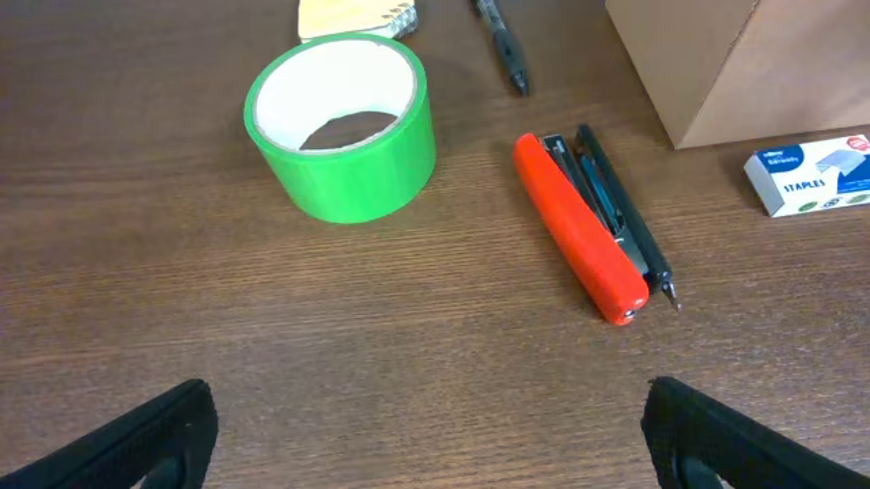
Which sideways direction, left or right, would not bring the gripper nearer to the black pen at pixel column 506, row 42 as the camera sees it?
left

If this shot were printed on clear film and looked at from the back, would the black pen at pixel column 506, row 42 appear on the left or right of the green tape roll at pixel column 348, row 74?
left

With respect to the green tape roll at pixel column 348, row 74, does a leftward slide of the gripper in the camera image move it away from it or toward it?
toward it

